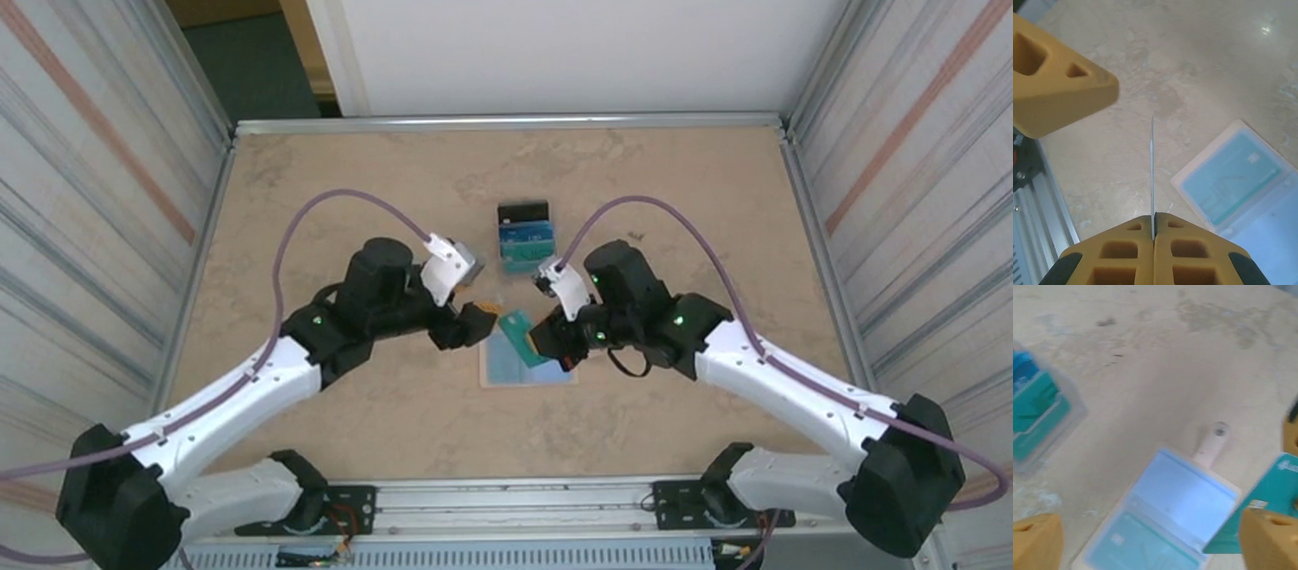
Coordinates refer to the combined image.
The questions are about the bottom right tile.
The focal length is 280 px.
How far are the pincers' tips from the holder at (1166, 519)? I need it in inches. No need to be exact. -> Approximately 8 in
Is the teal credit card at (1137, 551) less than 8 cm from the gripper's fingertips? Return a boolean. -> False
